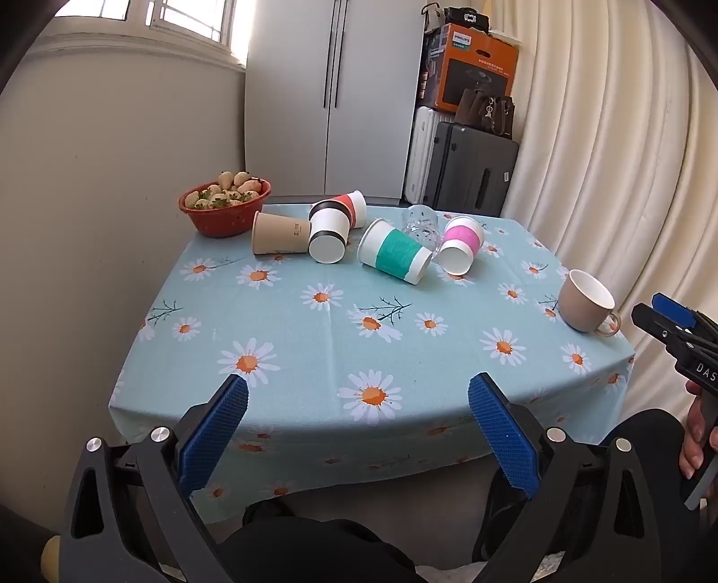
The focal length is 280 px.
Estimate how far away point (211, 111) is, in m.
0.884
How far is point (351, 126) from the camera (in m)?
1.412
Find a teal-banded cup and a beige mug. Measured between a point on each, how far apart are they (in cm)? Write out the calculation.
Teal-banded cup: pixel (387, 250), depth ~ 37.9 cm
Beige mug: pixel (587, 302), depth ~ 31.6 cm
Difference across the image ~ 31.3 cm
Depth difference = 37.9 - 31.6 = 6.3 cm
Total distance = sqrt(difference across the image**2 + depth difference**2) = sqrt(31.3**2 + 6.3**2) = 31.9 cm
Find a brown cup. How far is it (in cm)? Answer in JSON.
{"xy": [275, 233], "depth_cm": 39.6}
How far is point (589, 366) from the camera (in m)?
0.299
